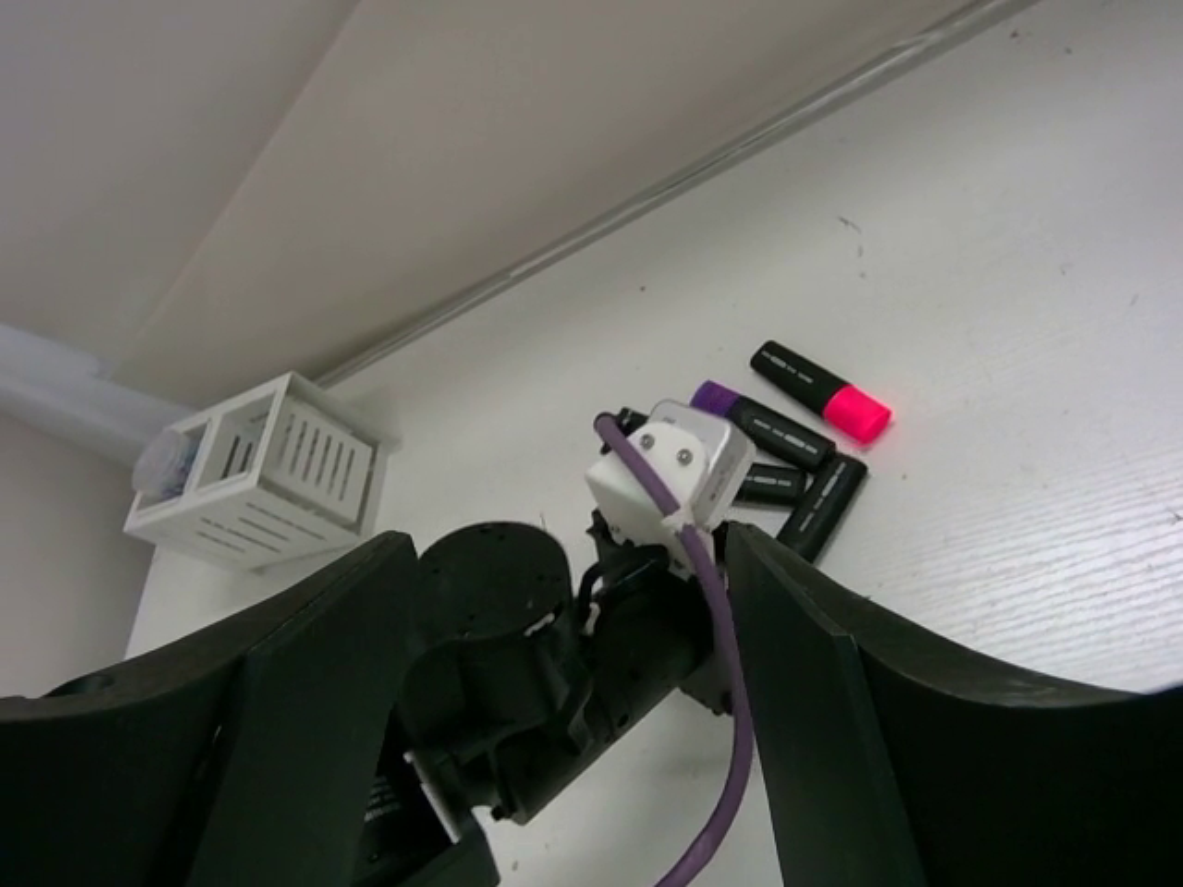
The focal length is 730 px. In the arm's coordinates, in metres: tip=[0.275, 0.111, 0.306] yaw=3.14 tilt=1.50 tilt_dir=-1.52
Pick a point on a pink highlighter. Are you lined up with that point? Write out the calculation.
Pink highlighter: pixel (827, 396)
Going straight down, the gripper lands at: (913, 773)
Gap right in the image ≈ 0.007 m (as if seen from straight overhead; perspective puts the point's pixel left of the landing spot)
Gap up in the image ≈ 0.211 m
Image right, in the arm's axes = (cos(yaw), sin(yaw)) = (cos(3.14), sin(3.14)) = (-1.000, 0.002)
Image up, in the arm's axes = (-sin(yaw), cos(yaw)) = (-0.002, -1.000)
Move = gap right · image right + gap up · image up = 0.007 · (-1.000, 0.002) + 0.211 · (-0.002, -1.000) = (-0.007, -0.211) m
New position = tip + move = (0.275, 0.111) + (-0.007, -0.211) = (0.268, -0.100) m
Distance to move = √((-0.007)² + (-0.211)²) = 0.211 m
Lined up (within 0.02 m)? 0.211 ≥ 0.02, so no
